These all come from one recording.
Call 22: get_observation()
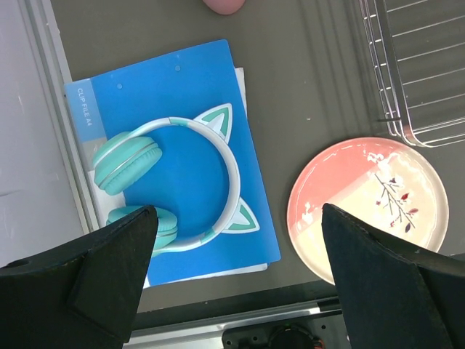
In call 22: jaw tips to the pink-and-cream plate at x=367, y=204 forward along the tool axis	136 mm
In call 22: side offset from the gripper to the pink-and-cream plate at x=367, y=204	175 mm to the right
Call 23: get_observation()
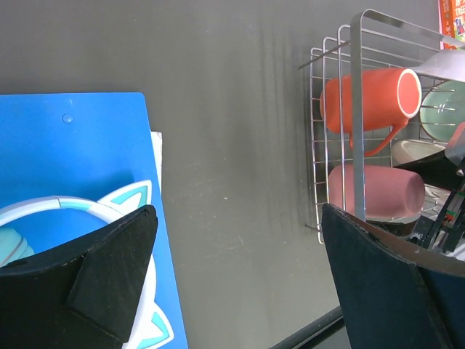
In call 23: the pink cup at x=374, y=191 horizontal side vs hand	Right
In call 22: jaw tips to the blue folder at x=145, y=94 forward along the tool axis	256 mm
